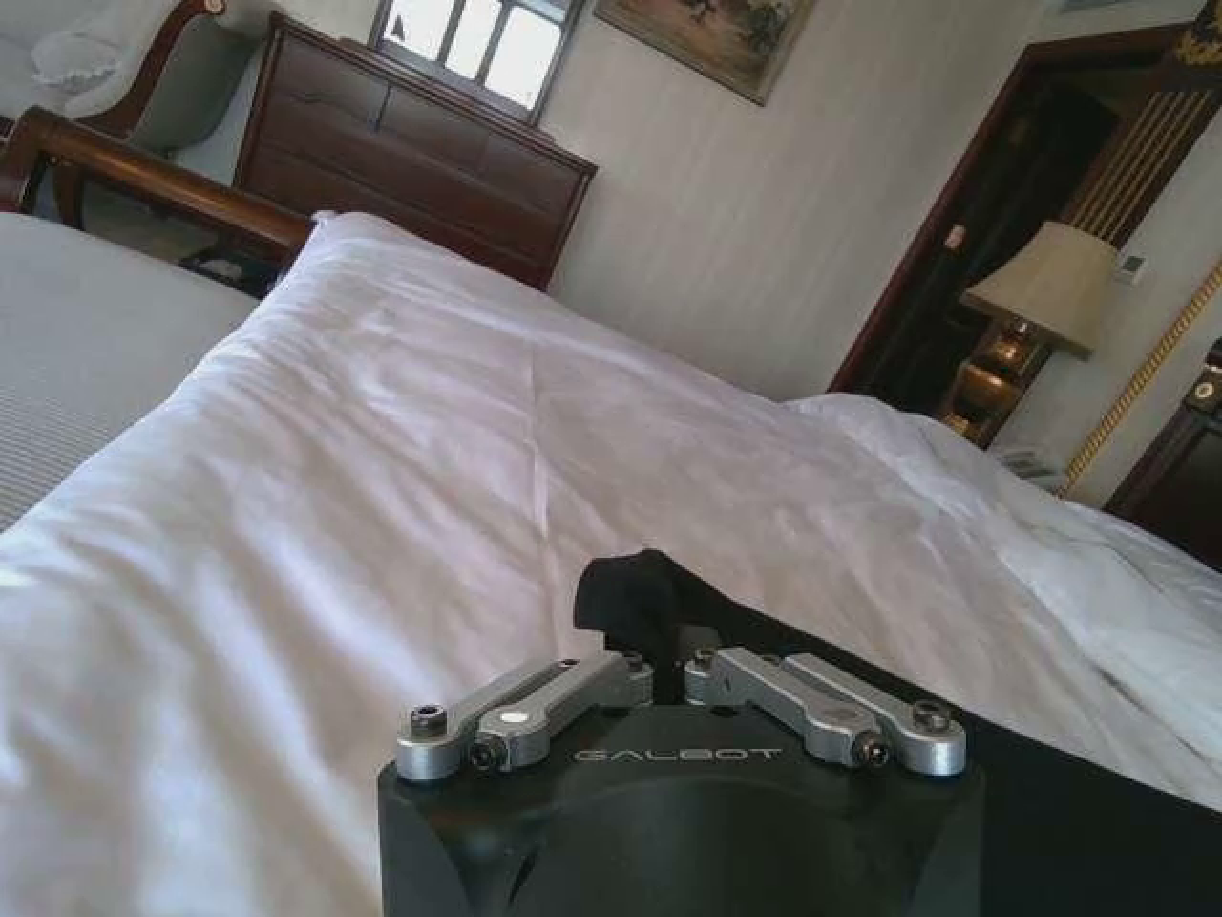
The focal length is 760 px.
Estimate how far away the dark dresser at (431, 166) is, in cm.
252.0
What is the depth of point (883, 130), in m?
3.289
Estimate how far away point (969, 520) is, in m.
1.269
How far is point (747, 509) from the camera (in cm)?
86.4
